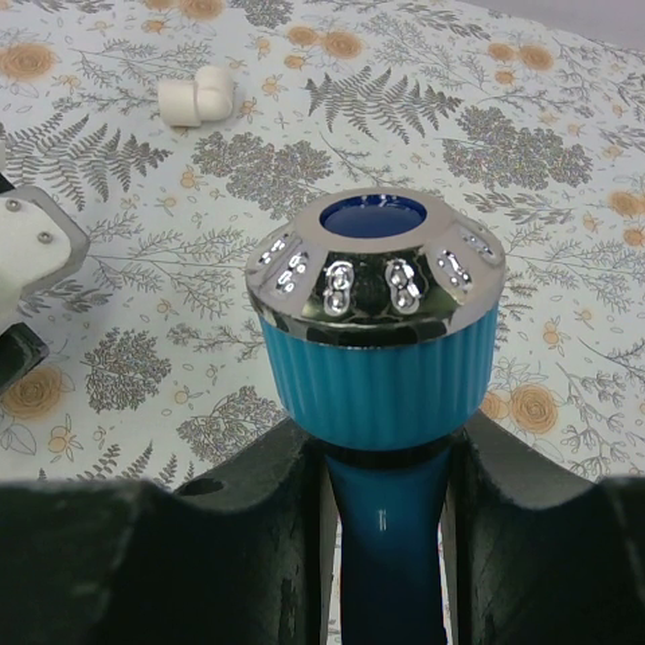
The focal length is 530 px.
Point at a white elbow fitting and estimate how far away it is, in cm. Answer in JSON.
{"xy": [202, 100], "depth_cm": 44.2}
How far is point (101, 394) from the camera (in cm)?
36.1
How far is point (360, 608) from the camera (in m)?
0.115
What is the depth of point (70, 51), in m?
0.480
